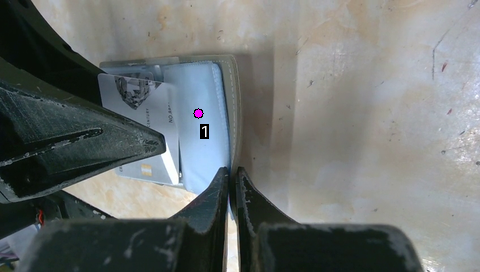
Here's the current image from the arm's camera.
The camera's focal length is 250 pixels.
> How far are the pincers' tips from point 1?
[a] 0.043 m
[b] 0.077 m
a
